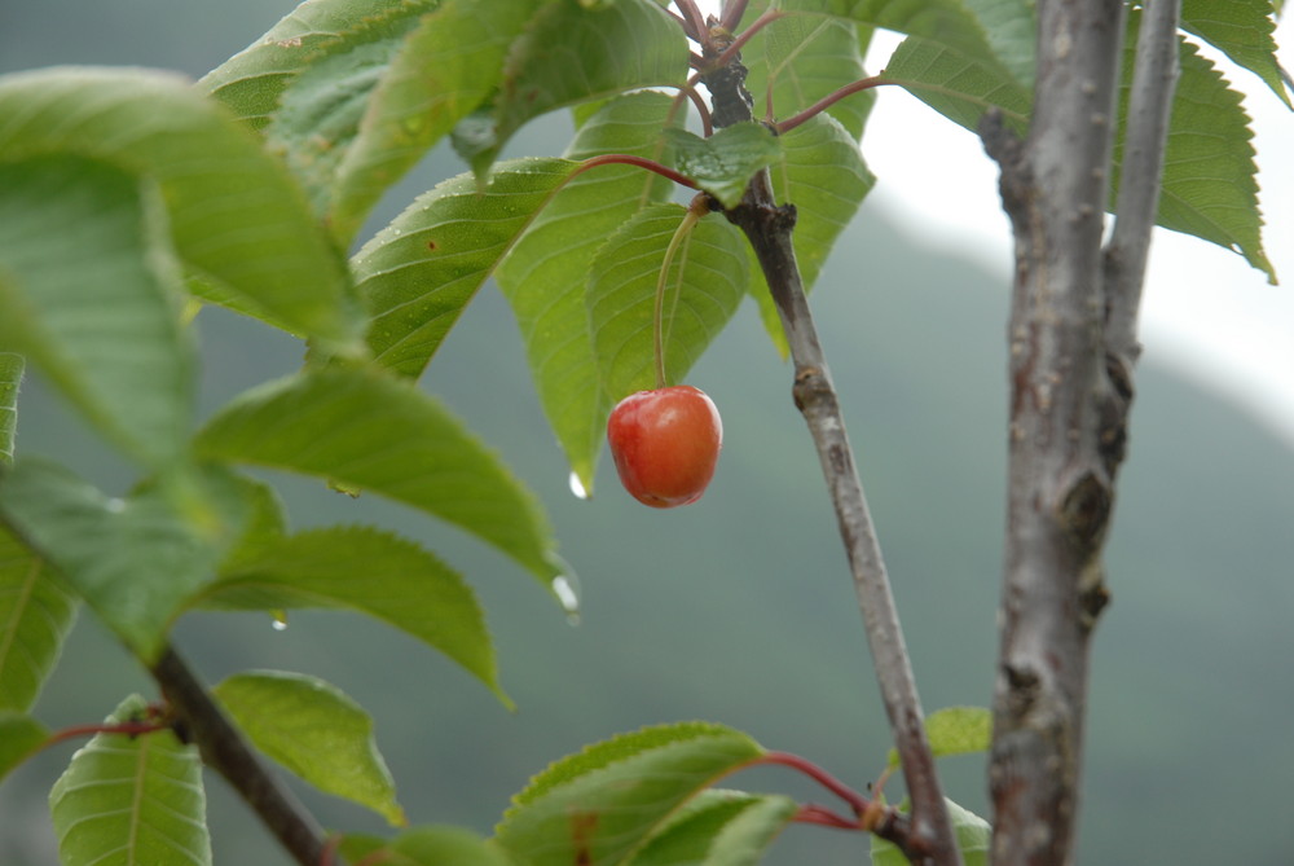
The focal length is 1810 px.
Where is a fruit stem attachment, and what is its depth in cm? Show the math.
Location: (663, 276)
Opposite edges: (657, 387), (694, 196)
Span in the image = sqrt((694 - 657)^2 + (387 - 196)^2) = 195 px
Actual span ≈ 3.3 cm
Distance = focal length * actual span / span in the image = 1810 * 3.3 / 195 = 30.6 cm
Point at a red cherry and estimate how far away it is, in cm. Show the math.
Location: (665, 444)
Opposite edges: (659, 508), (673, 386)
Span in the image = sqrt((673 - 659)^2 + (508 - 386)^2) = 123 px
Actual span ≈ 2.3 cm
Distance = focal length * actual span / span in the image = 1810 * 2.3 / 123 = 33.8 cm
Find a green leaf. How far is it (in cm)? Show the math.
Location: (570, 259)
Opposite edges: (577, 477), (616, 100)
Span in the image = sqrt((616 - 577)^2 + (477 - 100)^2) = 379 px
Actual span ≈ 7.3 cm
Distance = focal length * actual span / span in the image = 1810 * 7.3 / 379 = 34.9 cm
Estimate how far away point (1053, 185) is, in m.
0.26
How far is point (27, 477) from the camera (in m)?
0.23
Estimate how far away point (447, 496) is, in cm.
23.5
